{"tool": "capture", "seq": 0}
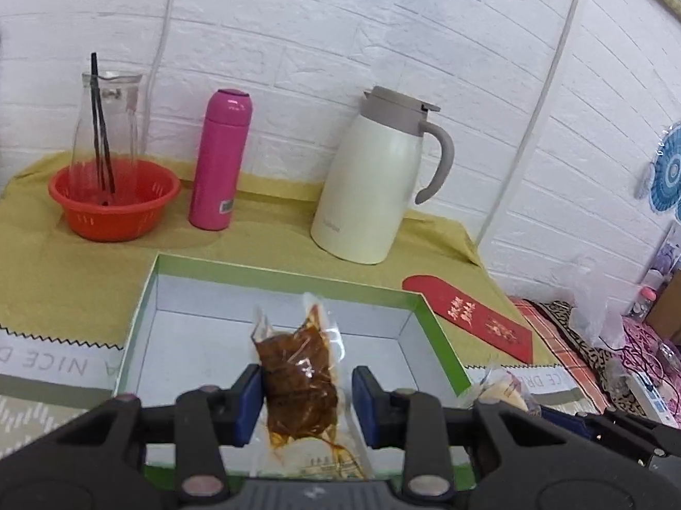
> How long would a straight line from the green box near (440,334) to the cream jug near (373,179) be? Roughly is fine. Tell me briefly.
Around 26 centimeters.
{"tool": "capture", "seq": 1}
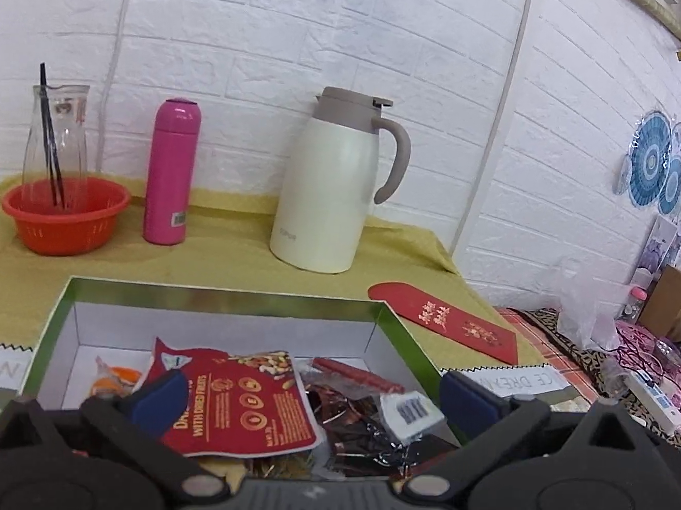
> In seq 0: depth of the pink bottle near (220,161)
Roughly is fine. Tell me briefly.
50 centimeters, roughly.
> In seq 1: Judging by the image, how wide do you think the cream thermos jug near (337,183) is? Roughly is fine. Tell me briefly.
It measures about 15 centimeters.
